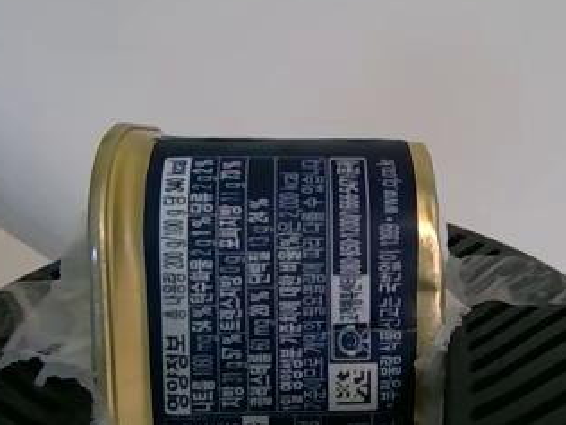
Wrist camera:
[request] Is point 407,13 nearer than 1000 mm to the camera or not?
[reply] Yes.
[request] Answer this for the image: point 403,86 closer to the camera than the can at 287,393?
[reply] No.
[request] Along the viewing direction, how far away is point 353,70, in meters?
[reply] 0.55 m.
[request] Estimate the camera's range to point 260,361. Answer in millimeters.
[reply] 99 mm.
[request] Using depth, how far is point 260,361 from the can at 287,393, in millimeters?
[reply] 6 mm.
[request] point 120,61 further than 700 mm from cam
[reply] No.
